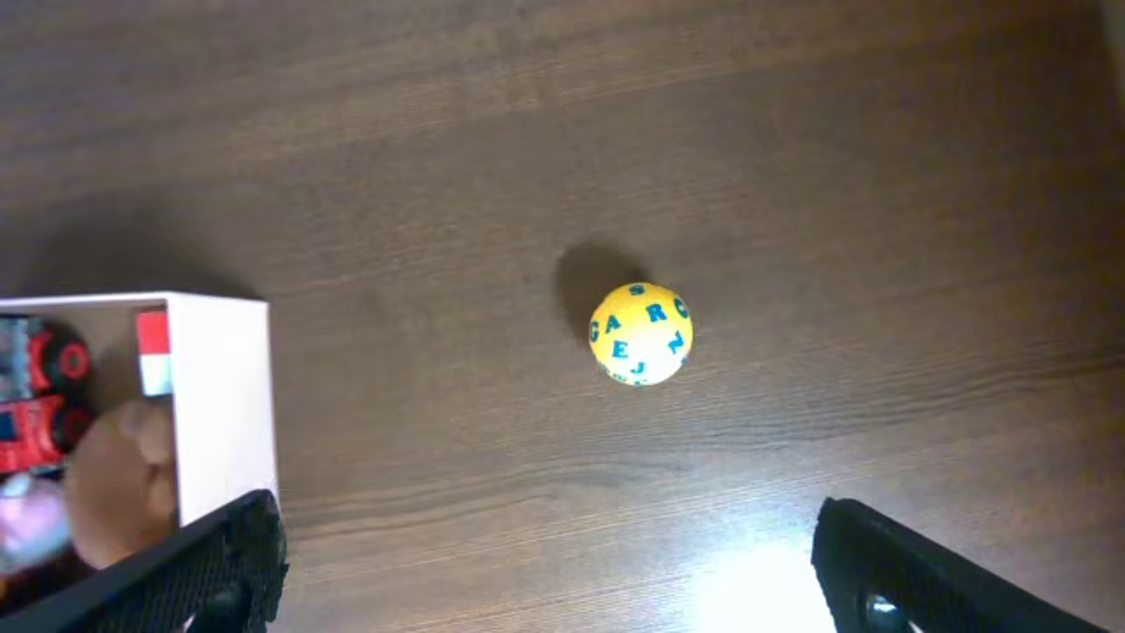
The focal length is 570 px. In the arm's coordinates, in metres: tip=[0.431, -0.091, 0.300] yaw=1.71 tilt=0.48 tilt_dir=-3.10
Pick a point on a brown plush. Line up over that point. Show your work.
Brown plush: pixel (118, 484)
Where the gripper would land: (537, 387)
Offset right in the picture: about -0.239 m
Offset up in the picture: about -0.051 m
Picture right, in the arm's axes = (cos(yaw), sin(yaw)) = (cos(1.71), sin(1.71)) = (-0.139, 0.990)
Picture up, in the arm's axes = (-sin(yaw), cos(yaw)) = (-0.990, -0.139)
Move = offset right * picture right + offset up * picture up = -0.239 * (-0.139, 0.990) + (-0.051) * (-0.990, -0.139) = (0.084, -0.230) m
New position = tip + move = (0.431, -0.091) + (0.084, -0.230) = (0.515, -0.321) m
Distance to move = sqrt(0.084^2 + (-0.230)^2) = 0.245 m
Already lined up (within 0.02 m)? 0.245 >= 0.02, so no
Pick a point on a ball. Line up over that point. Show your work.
Ball: pixel (642, 317)
Where the gripper would land: (537, 387)
Offset right in the picture: about 0.062 m
Offset up in the picture: about 0.046 m
Picture right, in the arm's axes = (cos(yaw), sin(yaw)) = (cos(1.71), sin(1.71)) = (-0.139, 0.990)
Picture up, in the arm's axes = (-sin(yaw), cos(yaw)) = (-0.990, -0.139)
Move = offset right * picture right + offset up * picture up = 0.062 * (-0.139, 0.990) + 0.046 * (-0.990, -0.139) = (-0.054, 0.055) m
New position = tip + move = (0.431, -0.091) + (-0.054, 0.055) = (0.377, -0.036) m
Distance to move = sqrt((-0.054)^2 + 0.055^2) = 0.077 m
Already lined up (within 0.02 m)? 0.077 >= 0.02, so no
